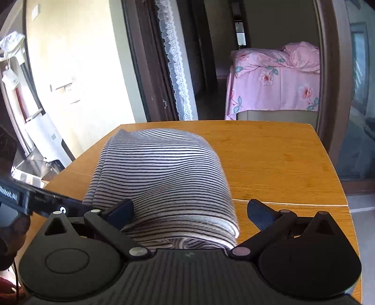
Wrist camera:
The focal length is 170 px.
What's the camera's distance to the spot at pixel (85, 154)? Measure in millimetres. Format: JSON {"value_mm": 443}
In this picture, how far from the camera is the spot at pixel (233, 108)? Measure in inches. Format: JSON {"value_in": 47.3}
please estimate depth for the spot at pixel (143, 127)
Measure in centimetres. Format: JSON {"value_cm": 51.7}
